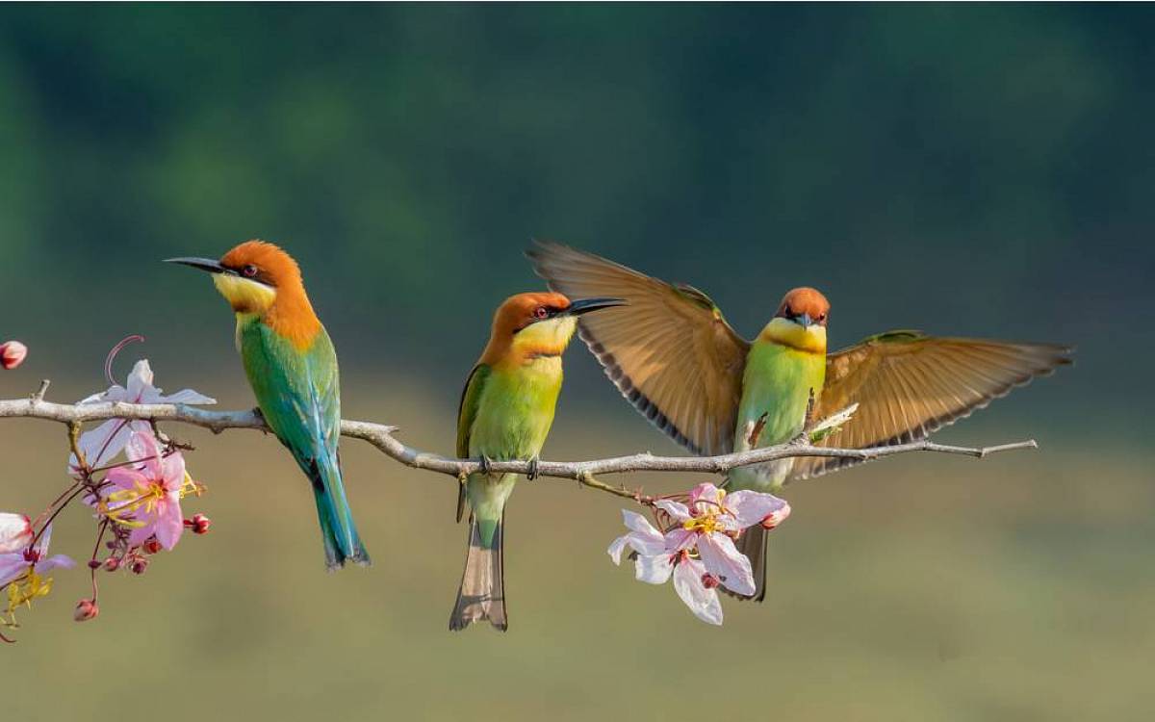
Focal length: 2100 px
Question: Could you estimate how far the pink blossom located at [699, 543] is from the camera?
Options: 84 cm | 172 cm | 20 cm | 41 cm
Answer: 84 cm

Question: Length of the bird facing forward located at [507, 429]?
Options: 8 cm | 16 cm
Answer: 16 cm

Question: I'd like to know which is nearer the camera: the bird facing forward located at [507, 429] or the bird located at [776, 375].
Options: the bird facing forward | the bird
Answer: the bird facing forward

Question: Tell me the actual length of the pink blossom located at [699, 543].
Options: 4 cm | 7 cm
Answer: 7 cm

